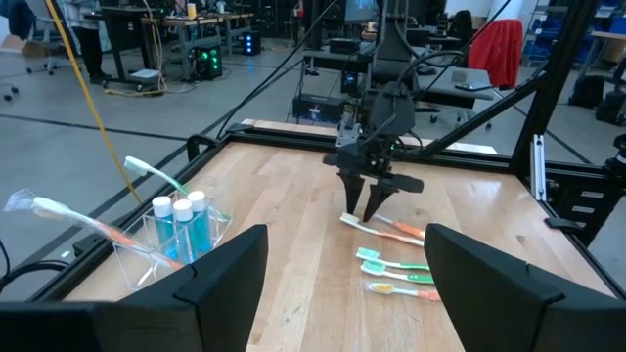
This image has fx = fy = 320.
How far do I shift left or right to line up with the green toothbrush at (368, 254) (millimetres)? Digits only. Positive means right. 68
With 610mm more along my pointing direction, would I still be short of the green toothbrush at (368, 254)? no
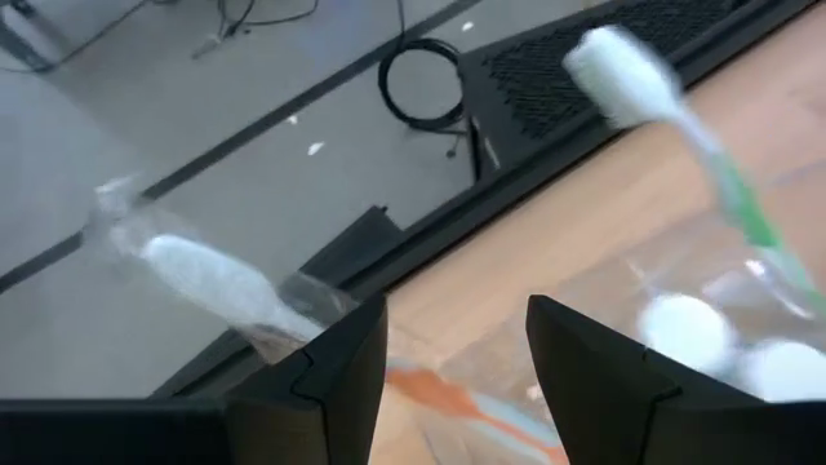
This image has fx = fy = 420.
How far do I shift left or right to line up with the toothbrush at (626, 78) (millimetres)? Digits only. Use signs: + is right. 42
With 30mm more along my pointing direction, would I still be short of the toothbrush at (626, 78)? no
